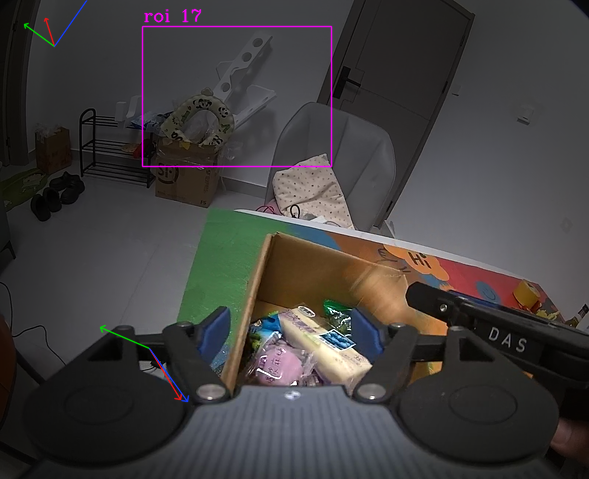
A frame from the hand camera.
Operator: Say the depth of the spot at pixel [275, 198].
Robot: 1004mm.
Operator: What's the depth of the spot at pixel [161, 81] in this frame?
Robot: 1466mm.
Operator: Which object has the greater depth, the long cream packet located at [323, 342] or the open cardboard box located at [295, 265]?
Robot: The open cardboard box.
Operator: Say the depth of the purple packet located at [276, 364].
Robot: 210mm.
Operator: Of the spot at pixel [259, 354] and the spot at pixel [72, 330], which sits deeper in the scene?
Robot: The spot at pixel [72, 330].
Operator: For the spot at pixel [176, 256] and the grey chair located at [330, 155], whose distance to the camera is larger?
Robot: The spot at pixel [176, 256].
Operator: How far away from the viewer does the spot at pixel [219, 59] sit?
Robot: 1430mm.
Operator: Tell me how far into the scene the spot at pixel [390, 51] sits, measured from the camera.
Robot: 1425mm.
